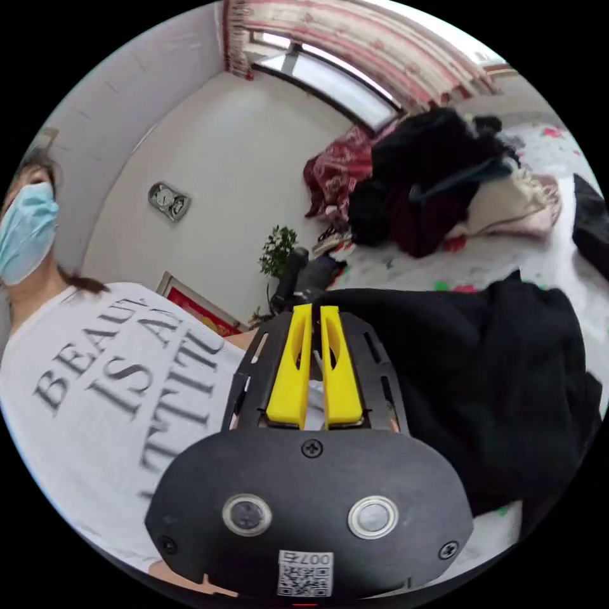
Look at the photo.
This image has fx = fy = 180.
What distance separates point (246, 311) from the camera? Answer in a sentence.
The distance from the camera to point (246, 311) is 2.05m.

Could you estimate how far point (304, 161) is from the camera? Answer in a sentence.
The range from the camera to point (304, 161) is 1.62m.

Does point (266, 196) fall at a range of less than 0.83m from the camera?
Nope.

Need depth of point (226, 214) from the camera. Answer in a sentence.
Point (226, 214) is at a depth of 1.67m.

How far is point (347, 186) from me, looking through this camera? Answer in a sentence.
From where the picture was taken, point (347, 186) is about 1.33m away.

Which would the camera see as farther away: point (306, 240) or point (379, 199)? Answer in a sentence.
Of point (306, 240) and point (379, 199), the one sitting further away is point (306, 240).

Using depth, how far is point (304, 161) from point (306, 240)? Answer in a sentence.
The estimated distance from point (306, 240) to point (304, 161) is 0.96m.

